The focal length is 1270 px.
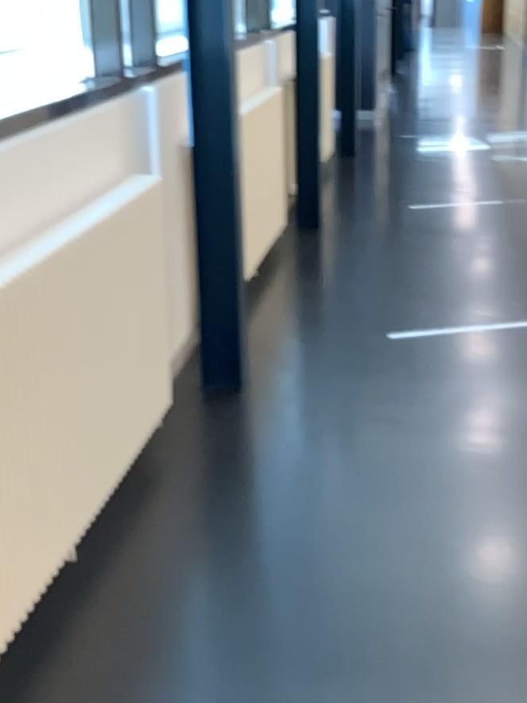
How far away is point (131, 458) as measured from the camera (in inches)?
154

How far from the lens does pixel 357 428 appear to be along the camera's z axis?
4263mm

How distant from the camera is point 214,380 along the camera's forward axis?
4658mm

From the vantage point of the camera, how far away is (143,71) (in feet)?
13.9

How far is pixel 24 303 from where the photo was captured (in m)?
2.81

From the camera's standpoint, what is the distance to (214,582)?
3.19m

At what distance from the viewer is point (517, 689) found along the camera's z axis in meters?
2.67

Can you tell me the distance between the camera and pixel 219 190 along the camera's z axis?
4471 millimetres

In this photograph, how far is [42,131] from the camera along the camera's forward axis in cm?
323

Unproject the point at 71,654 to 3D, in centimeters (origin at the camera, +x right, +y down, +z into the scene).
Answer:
(-43, 68, 284)
